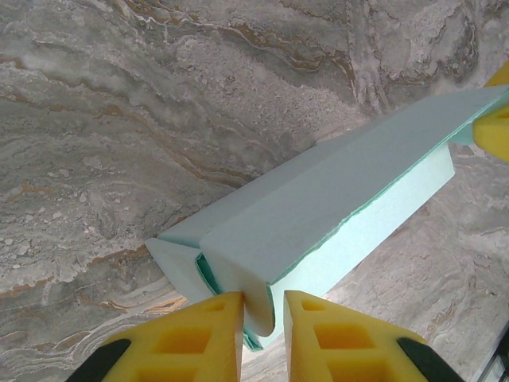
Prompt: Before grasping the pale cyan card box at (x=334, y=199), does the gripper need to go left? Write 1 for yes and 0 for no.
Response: 0

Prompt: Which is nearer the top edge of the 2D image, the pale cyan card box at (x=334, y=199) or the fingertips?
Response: the pale cyan card box at (x=334, y=199)

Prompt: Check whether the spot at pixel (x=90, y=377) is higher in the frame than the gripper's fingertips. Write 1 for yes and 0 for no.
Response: 0

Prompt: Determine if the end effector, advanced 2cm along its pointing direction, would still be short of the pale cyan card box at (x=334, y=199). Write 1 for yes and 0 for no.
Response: 1

